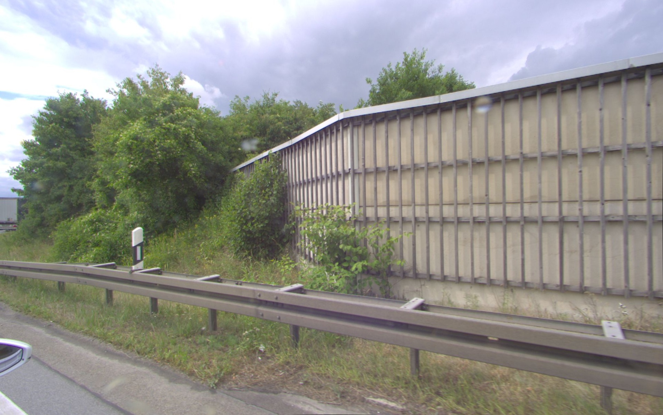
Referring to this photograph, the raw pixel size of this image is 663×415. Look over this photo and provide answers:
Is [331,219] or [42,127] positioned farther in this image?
[42,127]

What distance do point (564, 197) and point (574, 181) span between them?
23cm

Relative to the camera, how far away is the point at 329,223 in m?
5.55

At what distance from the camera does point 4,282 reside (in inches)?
287

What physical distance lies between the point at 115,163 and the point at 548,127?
41.9 ft

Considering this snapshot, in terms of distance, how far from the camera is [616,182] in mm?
3856

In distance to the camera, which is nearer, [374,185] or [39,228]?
[374,185]

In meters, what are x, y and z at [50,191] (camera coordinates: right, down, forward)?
(-17.25, -1.30, 20.77)

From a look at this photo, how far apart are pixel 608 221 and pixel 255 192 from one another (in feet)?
20.4

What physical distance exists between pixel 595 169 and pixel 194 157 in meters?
10.7

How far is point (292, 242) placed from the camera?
25.4 feet

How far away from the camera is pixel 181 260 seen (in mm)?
9300

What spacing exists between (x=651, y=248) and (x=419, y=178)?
8.82 ft

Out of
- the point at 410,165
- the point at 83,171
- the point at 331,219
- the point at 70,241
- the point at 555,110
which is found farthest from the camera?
the point at 83,171

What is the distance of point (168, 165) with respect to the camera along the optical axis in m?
11.3

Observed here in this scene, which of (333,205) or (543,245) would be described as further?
(333,205)

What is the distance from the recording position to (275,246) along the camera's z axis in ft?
26.3

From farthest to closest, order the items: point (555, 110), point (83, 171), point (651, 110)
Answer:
point (83, 171), point (555, 110), point (651, 110)

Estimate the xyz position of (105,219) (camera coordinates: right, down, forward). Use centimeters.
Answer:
(-725, 19, 1088)

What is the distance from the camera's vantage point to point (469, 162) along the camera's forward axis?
15.0 ft

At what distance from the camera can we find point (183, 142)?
11387mm

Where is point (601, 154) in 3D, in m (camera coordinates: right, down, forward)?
(3.09, -0.66, 3.89)

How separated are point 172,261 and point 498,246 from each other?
8.59 m
